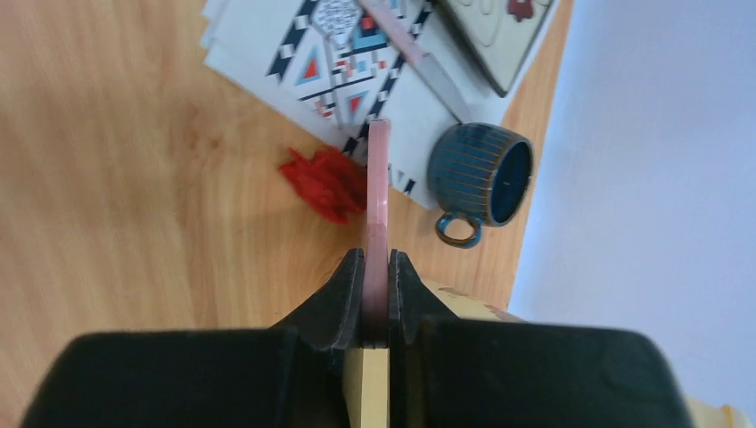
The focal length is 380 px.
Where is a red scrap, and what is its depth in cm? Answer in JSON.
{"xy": [325, 183], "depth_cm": 24.6}
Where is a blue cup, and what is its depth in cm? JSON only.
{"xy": [480, 174], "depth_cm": 28.8}
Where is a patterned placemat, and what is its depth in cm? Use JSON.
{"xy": [267, 54], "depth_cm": 19.8}
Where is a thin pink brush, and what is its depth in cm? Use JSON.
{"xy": [378, 178], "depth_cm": 16.3}
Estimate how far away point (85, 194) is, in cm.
16.2
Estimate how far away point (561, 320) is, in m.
0.56
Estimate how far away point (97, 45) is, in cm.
15.0
